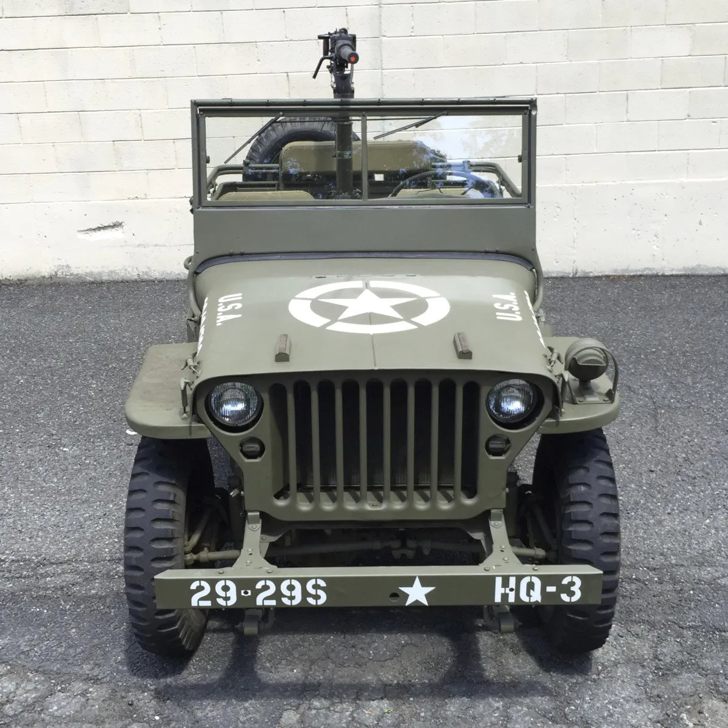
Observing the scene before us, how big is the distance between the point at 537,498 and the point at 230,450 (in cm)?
123

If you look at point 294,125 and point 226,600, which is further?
point 294,125

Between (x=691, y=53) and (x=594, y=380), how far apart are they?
5.91 m

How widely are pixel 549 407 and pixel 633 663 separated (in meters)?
1.08

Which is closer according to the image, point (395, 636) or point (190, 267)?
point (395, 636)

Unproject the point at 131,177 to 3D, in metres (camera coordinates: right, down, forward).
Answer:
(-2.21, -1.77, 8.12)

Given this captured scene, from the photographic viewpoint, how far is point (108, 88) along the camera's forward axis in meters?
7.88

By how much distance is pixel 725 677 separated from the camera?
9.82ft

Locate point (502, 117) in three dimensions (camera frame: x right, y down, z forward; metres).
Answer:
(0.62, -1.11, 3.86)

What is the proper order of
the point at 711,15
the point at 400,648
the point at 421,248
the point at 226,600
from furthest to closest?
the point at 711,15 > the point at 421,248 > the point at 400,648 > the point at 226,600

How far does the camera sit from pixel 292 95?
7.91 meters

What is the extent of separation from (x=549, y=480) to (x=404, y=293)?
890 mm

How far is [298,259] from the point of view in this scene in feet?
12.1

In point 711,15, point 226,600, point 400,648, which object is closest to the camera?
point 226,600

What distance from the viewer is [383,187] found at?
3871 millimetres

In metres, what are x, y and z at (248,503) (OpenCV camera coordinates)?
(-0.38, 0.46, 2.80)

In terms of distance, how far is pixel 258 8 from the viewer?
768 centimetres

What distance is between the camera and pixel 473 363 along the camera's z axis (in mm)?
2664

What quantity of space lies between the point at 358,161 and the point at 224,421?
5.22 feet

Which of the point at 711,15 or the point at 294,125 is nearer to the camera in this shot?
the point at 294,125

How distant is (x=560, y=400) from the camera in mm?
2754

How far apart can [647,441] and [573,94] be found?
13.7 feet

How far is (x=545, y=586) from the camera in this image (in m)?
2.59
